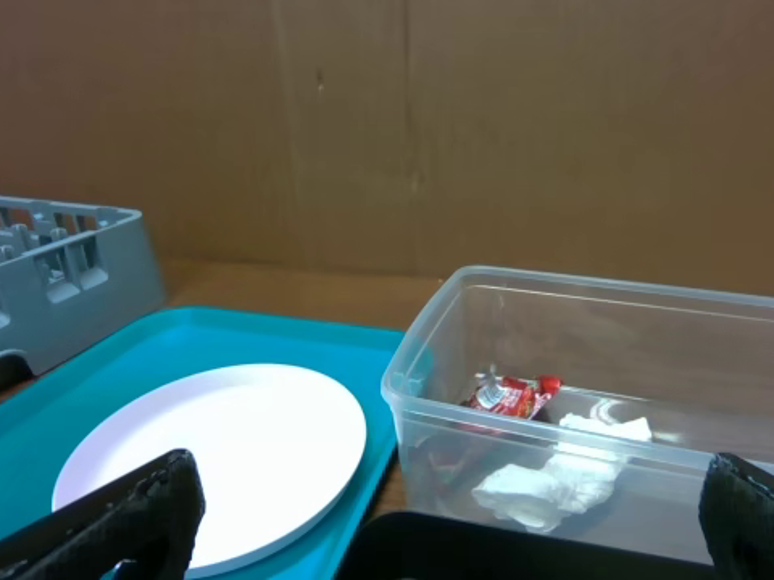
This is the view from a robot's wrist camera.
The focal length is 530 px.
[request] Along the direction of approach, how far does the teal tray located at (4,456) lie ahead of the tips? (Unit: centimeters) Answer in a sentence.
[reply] Counting only the direction the gripper points, the teal tray located at (4,456) is ahead of the jaw tips by 20.3 cm.
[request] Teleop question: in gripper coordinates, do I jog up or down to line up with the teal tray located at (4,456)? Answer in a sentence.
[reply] To aim directly at the teal tray located at (4,456), the end effector must shift, in its own frame, down.
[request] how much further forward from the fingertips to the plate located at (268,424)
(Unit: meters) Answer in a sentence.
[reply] The approach depth from the fingertips to the plate located at (268,424) is about 0.230 m.
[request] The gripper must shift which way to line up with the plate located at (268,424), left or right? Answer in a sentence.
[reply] Aligning the TCP with the plate located at (268,424) requires a shift to the left.
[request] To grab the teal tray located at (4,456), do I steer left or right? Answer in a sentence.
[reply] Relative to the gripper, the teal tray located at (4,456) is on the left.
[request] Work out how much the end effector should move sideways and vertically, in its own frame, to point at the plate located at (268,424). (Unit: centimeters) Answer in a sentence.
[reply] Aligning the claw with the plate located at (268,424) in the gripper frame takes 13.2 cm to the left and 17.6 cm down.
